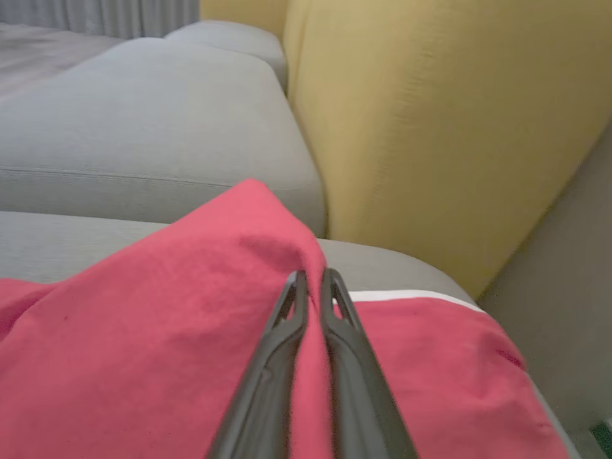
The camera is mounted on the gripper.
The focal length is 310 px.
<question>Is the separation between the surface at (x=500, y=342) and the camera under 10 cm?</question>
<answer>no</answer>
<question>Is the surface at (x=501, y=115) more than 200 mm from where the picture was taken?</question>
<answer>yes</answer>
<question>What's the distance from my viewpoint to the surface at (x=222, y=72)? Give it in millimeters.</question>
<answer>892 mm</answer>
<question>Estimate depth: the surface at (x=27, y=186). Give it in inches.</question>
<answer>15.6 in</answer>
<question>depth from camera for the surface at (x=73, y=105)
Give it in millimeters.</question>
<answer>513 mm</answer>
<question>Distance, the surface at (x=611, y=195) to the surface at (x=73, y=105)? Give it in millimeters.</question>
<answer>795 mm</answer>
